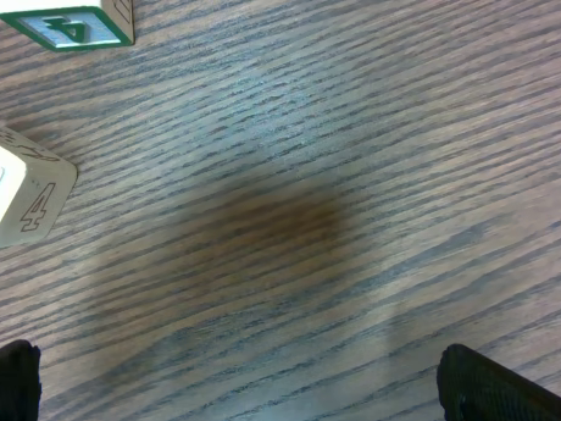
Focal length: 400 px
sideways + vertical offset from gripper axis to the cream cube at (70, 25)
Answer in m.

left by 0.054 and up by 0.075

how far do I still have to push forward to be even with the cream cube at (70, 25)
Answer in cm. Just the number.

5.8

